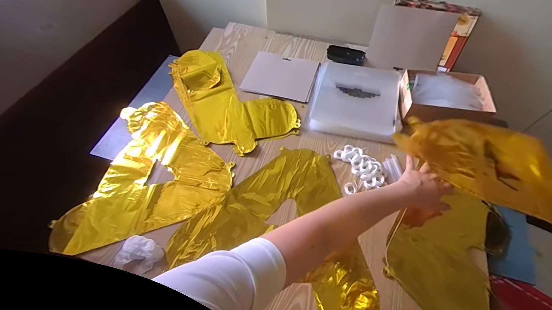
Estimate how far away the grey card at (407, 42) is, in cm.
69.8
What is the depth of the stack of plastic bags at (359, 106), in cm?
66.5
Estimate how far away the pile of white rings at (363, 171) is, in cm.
57.3
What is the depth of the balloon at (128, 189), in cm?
61.3
